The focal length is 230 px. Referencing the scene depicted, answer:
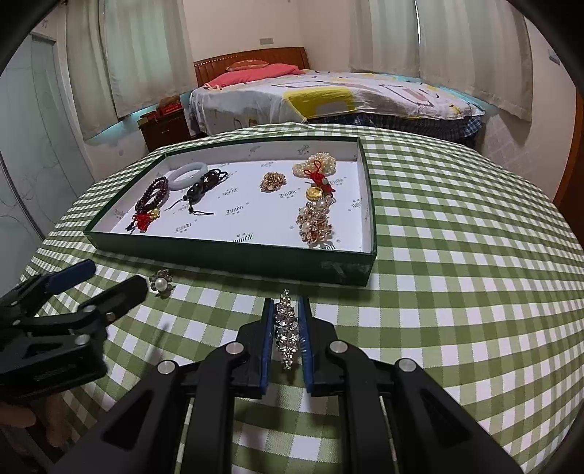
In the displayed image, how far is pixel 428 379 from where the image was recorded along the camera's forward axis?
5.2 cm

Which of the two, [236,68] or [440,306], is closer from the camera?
[440,306]

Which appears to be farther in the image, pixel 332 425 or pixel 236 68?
pixel 236 68

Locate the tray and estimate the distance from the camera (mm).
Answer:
(234,252), 149 mm

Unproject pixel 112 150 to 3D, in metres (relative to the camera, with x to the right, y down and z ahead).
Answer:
(-1.868, -1.086, 1.708)

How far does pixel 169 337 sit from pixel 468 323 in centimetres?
21.4

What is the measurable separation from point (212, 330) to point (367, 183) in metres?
0.171

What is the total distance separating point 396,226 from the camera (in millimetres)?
186

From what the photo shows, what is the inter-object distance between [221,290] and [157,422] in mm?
124

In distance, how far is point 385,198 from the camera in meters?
0.216

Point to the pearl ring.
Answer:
(160, 284)

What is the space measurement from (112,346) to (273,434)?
0.144 m

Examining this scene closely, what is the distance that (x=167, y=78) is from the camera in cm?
151.1

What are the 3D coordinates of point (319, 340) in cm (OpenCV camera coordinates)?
(1.3, 3.5, 8.1)

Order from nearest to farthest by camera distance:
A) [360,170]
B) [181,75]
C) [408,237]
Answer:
[408,237] < [360,170] < [181,75]

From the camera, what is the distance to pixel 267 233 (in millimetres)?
196

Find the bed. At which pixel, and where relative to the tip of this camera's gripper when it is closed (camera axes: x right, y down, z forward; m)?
(328, 94), offset (0.118, -0.457, 0.361)

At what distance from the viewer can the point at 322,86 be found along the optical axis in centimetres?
53.3

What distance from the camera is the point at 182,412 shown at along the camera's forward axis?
5.3cm

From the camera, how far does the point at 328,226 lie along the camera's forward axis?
179 mm
